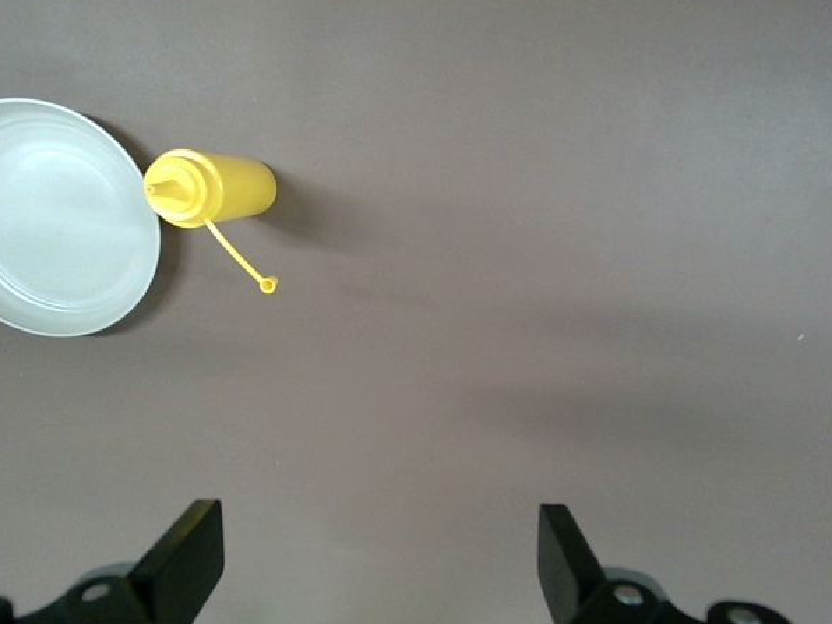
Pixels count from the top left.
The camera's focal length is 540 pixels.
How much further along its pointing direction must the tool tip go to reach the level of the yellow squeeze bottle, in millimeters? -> 174 millimetres
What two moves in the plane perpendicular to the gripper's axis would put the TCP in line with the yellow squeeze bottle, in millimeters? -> 122 millimetres to the left; 118 millimetres up
